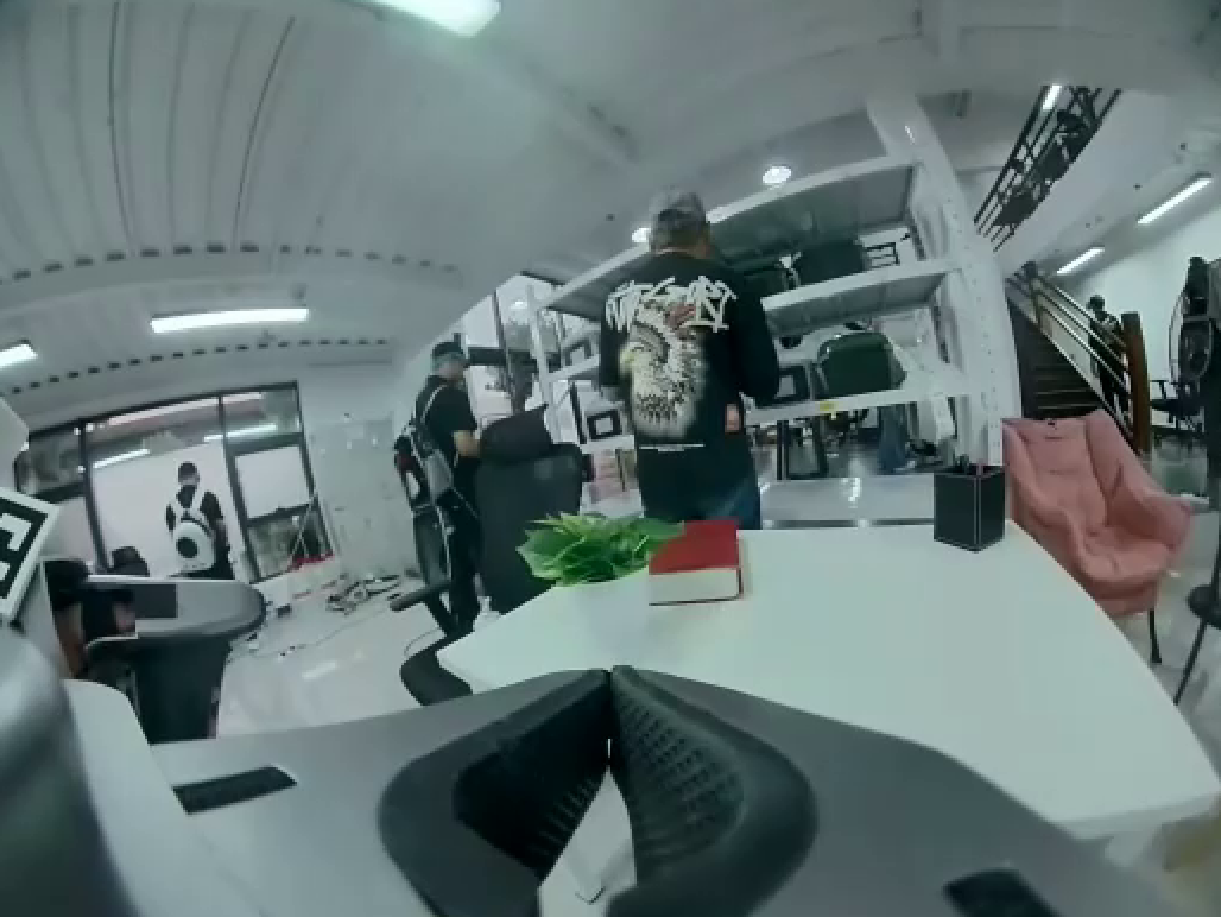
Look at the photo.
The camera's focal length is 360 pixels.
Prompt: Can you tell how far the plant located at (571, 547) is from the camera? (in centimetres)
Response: Somewhere near 42.2 centimetres.

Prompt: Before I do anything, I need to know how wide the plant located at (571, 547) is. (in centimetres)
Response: 7.9 centimetres wide.

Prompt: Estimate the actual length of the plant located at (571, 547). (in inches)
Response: 6.4 inches, roughly.

